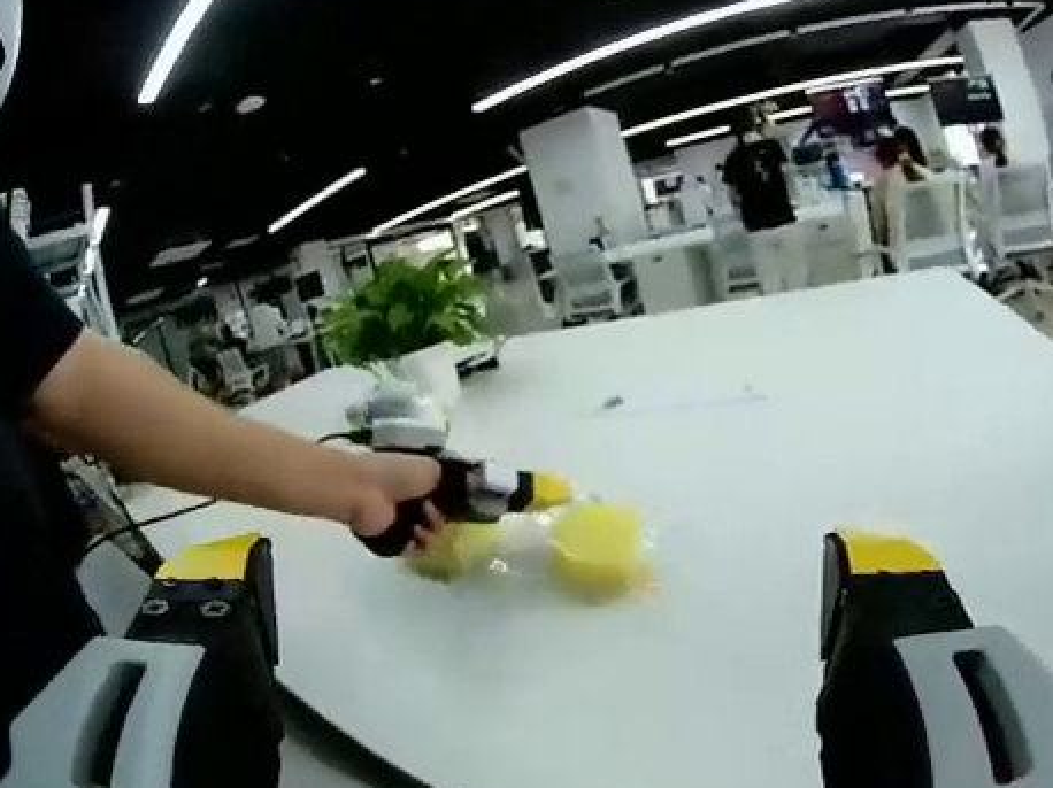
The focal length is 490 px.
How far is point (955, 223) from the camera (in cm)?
178.6
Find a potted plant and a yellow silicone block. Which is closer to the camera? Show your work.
Potted plant: pixel (396, 325), depth ≈ 92.0 cm
Yellow silicone block: pixel (596, 538), depth ≈ 36.0 cm
Comparison: 36.0 < 92.0
Answer: yellow silicone block
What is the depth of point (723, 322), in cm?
101.1
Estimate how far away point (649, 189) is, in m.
6.081
